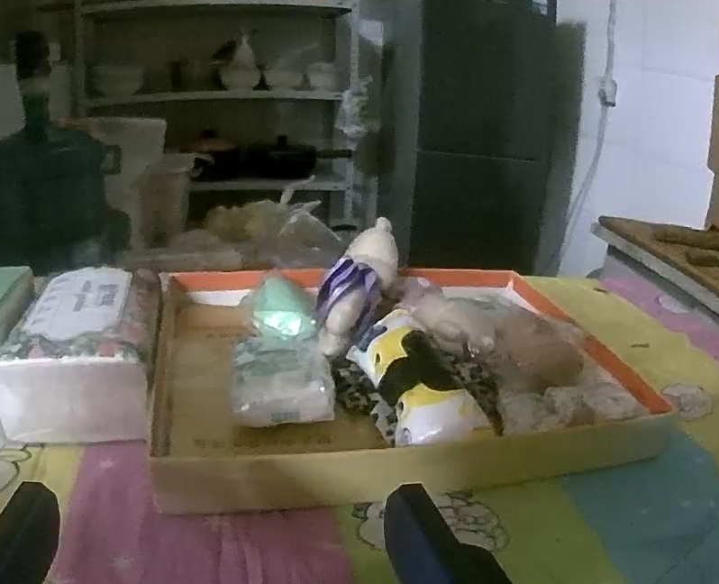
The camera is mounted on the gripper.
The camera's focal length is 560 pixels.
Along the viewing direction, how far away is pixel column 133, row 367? roughly 25.0 centimeters
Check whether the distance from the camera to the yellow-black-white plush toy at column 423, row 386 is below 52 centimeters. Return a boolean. true
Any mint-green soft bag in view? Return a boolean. true
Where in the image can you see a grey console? not found
